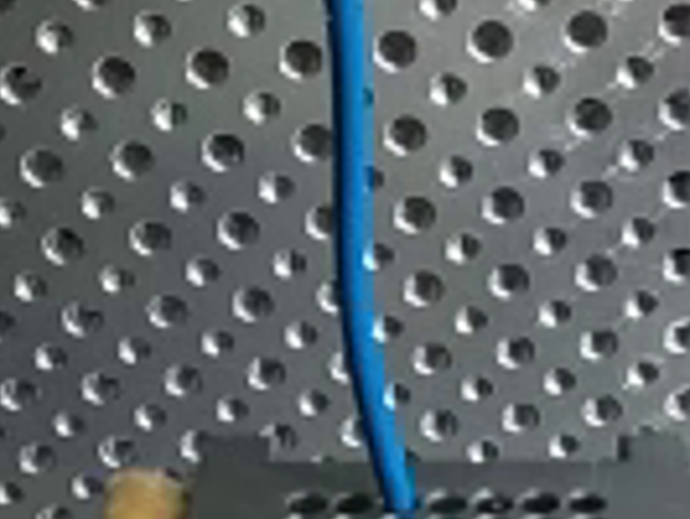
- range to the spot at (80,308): 14.6 in
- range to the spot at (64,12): 12.9 in
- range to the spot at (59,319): 14.5 in
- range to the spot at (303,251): 14.0 in
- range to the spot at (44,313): 14.4 in
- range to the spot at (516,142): 13.4 in
